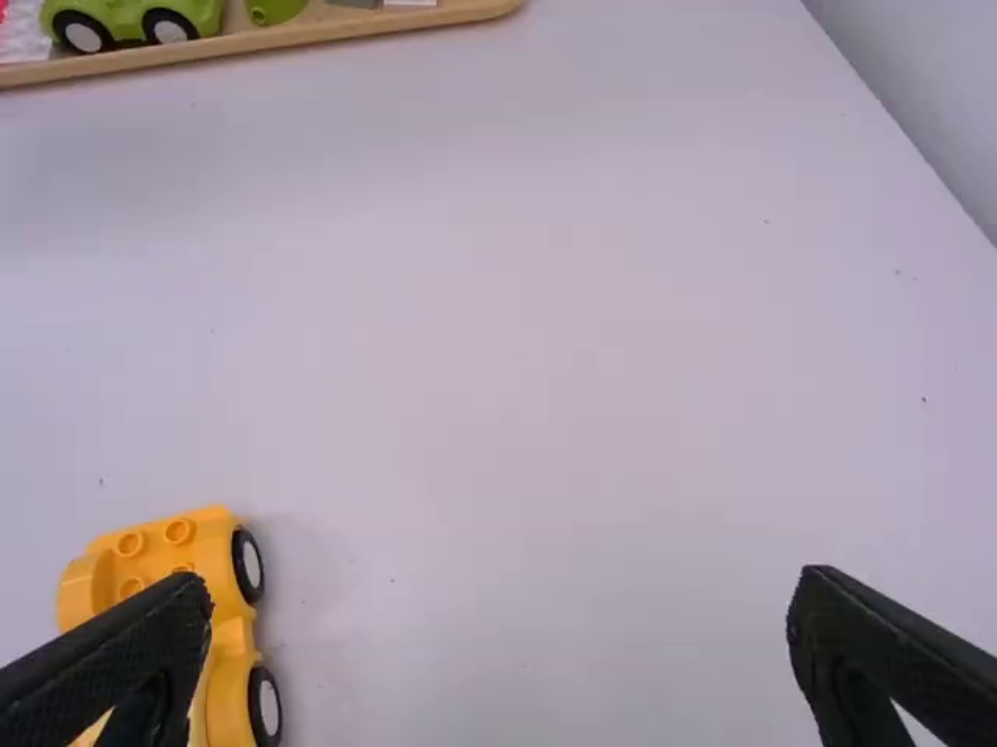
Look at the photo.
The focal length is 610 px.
Question: how far do I still have to push forward to be even with the green car located at (91, 27)
Roughly is fine.
Answer: Looks like 32 cm.

Question: Please give the horizontal and the vertical move that line up the jaws with the green car located at (91, 27). Roughly is fine.
Answer: 23 cm to the left and 10 cm up, roughly.

